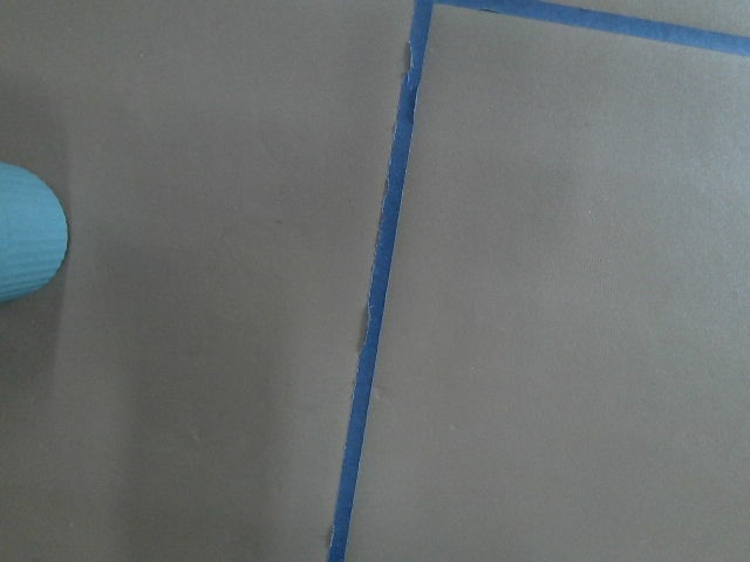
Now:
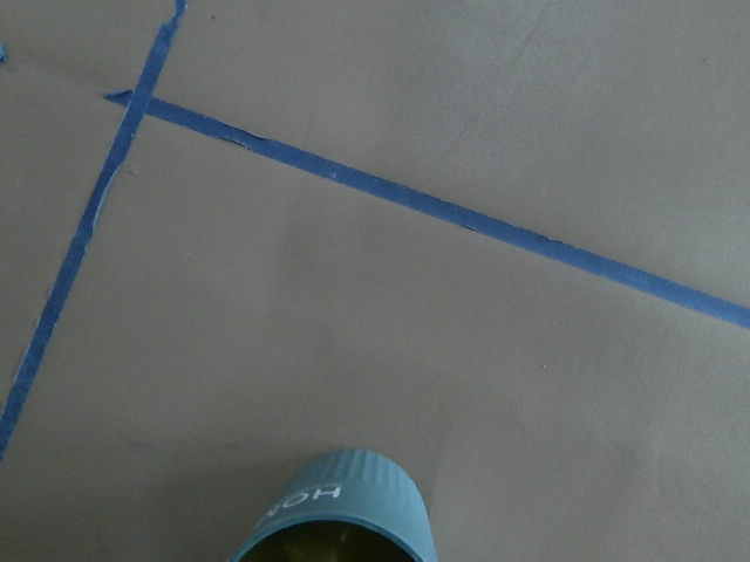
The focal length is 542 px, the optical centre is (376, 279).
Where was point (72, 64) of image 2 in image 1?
out of view
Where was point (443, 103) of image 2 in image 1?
out of view
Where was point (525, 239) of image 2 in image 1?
out of view
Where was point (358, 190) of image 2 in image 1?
out of view
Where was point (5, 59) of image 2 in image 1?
out of view
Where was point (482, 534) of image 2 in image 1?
[123, 221]
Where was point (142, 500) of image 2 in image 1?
out of view
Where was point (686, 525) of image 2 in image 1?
[298, 176]
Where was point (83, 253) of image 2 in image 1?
out of view
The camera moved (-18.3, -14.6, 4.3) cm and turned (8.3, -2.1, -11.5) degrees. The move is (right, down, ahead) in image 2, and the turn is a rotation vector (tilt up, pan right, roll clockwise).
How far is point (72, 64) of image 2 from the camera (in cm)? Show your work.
In image 1: out of view, so can't triangulate
Estimated depth ≈ 29.4 cm
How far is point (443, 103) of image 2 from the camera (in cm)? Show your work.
In image 1: out of view, so can't triangulate
Estimated depth ≈ 28.9 cm
